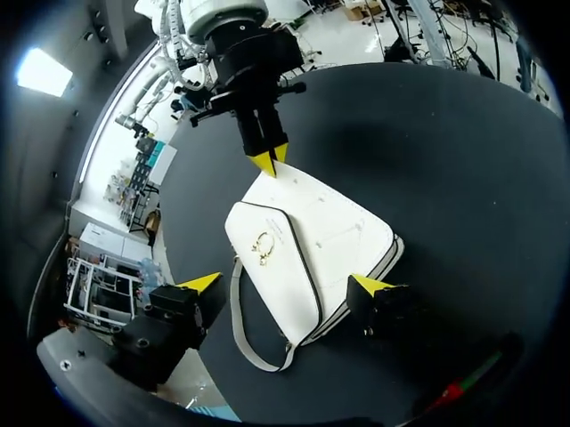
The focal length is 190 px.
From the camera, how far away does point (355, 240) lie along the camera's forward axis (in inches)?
5.54

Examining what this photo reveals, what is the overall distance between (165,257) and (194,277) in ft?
11.07

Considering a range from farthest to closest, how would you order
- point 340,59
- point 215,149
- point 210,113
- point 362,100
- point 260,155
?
point 340,59, point 215,149, point 362,100, point 260,155, point 210,113

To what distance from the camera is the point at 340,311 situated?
13.6 centimetres

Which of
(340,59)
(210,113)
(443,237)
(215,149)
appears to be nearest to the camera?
(443,237)

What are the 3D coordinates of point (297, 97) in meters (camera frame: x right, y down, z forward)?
(0.030, -0.264, 0.376)

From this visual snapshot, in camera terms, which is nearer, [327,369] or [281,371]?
[327,369]

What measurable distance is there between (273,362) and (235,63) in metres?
0.35

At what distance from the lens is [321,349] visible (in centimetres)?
16.8

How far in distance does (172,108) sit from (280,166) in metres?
5.51

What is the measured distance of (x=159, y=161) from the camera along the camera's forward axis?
1230 mm

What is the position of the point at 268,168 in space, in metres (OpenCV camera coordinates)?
(-0.020, -0.054, 0.229)

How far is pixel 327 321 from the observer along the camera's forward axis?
0.14 metres

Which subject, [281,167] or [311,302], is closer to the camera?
[311,302]

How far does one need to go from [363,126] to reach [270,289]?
24.7 cm

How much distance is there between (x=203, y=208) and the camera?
476 millimetres

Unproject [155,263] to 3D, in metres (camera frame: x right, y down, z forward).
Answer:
(-2.572, 1.029, 3.010)

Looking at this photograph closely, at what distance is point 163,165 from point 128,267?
3094 millimetres

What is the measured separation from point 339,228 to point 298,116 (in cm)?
27.9

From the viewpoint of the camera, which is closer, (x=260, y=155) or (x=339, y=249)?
(x=339, y=249)

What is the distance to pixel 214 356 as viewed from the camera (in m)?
0.27

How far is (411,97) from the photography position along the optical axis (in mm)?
194

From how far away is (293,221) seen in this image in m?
0.19
